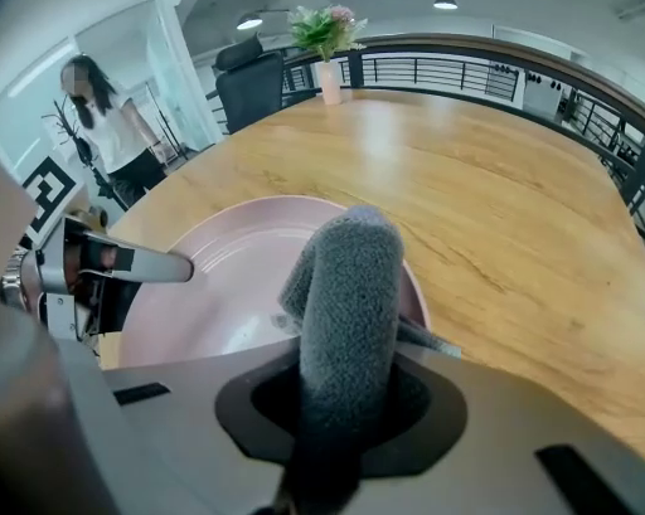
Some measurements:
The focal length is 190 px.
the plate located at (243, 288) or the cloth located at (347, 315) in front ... The cloth.
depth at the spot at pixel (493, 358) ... 9 centimetres.
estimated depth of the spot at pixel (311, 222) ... 17 centimetres.
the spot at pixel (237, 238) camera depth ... 20 centimetres.
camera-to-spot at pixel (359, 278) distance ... 7 centimetres.
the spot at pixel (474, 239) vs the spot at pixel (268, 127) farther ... The spot at pixel (268, 127).
